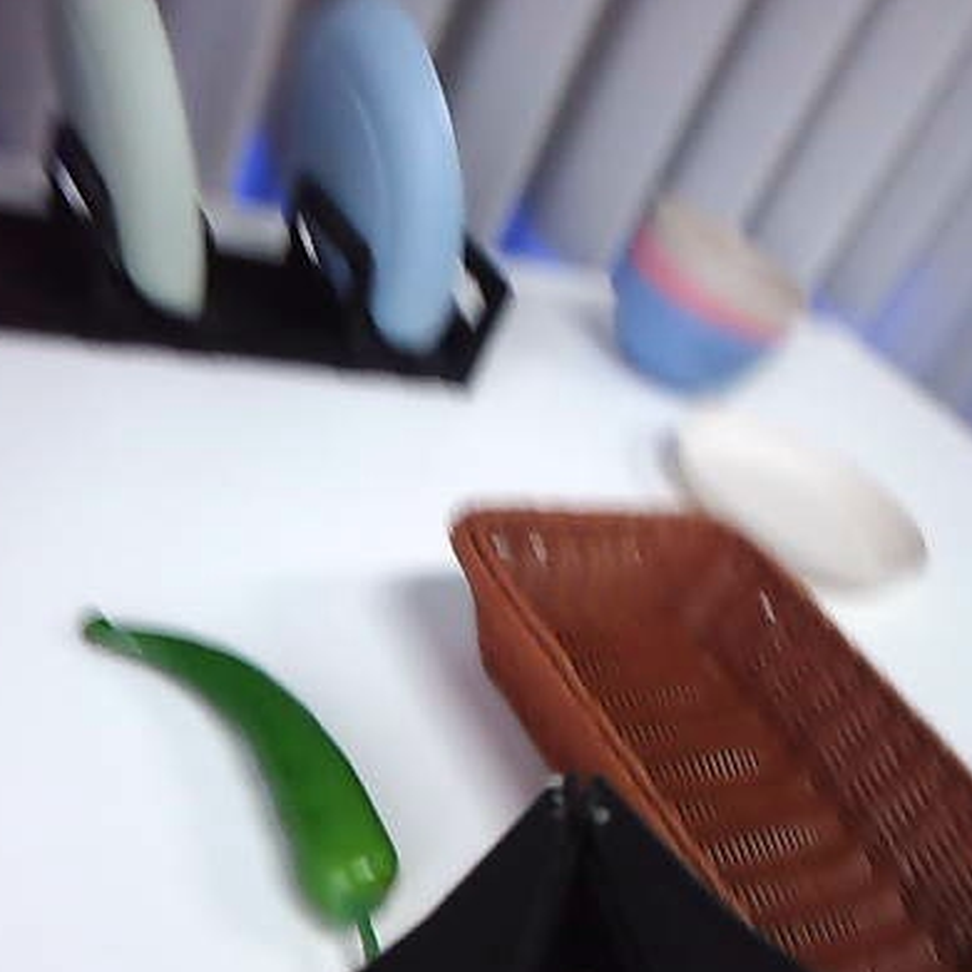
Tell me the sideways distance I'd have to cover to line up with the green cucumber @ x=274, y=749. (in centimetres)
Maybe 10.7 cm left.
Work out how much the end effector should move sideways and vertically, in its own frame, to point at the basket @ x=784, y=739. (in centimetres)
The gripper should go 9.8 cm right and 18.3 cm down.
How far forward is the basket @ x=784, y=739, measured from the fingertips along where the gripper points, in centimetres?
The basket @ x=784, y=739 is 36.2 cm ahead.
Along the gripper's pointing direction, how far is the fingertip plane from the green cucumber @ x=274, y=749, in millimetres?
239 mm.
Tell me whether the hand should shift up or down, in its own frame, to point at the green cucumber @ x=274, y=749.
It's down.
